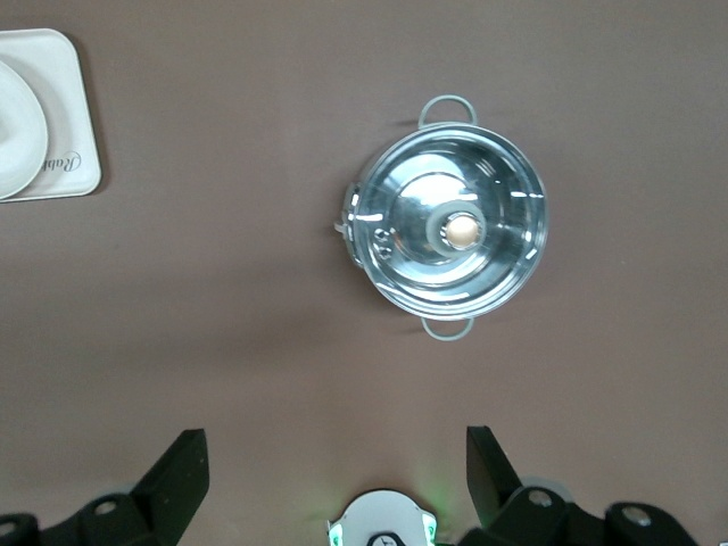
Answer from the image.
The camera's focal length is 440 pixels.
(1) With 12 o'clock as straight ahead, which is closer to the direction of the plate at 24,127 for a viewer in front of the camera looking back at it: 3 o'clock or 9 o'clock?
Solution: 3 o'clock.
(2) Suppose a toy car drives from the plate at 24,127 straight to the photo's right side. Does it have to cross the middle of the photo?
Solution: Yes.
